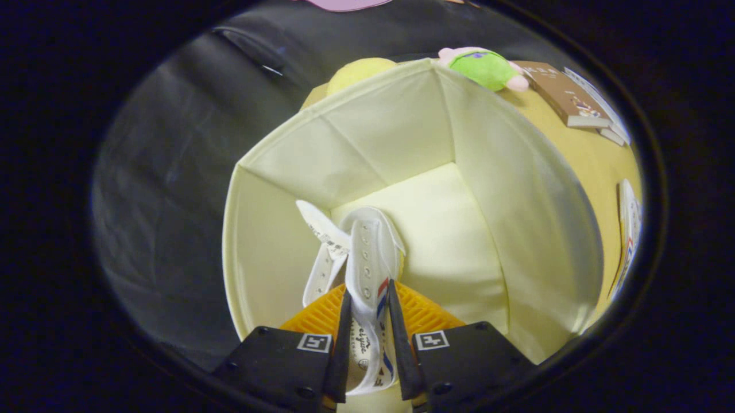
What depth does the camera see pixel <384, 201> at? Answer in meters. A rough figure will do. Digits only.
0.23
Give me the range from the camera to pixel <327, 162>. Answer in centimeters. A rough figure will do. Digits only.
17
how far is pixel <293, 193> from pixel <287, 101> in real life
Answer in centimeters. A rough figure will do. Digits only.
64
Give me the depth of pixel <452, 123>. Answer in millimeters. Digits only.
142
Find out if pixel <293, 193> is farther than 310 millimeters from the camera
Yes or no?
No
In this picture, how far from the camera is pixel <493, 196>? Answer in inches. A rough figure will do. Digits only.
5
